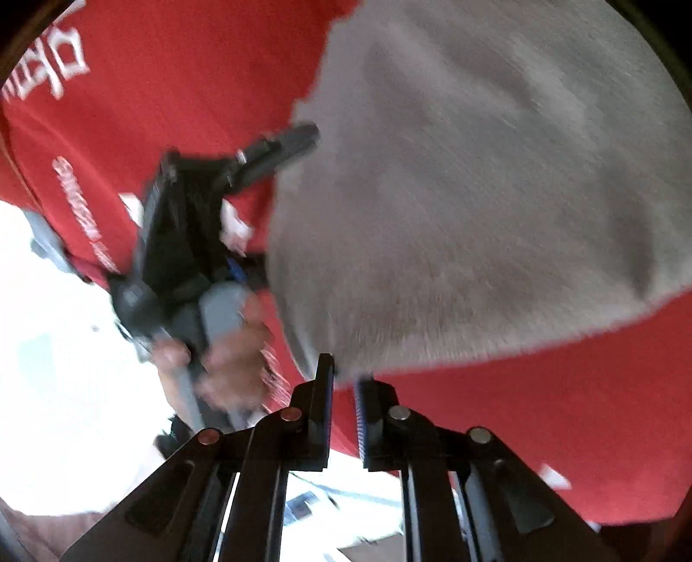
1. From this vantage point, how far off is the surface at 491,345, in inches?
about 3.7 in
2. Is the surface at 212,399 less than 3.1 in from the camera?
no
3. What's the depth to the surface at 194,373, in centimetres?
about 15.8 cm
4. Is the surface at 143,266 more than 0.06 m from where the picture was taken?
yes
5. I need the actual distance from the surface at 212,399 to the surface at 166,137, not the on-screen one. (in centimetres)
about 33.6 cm
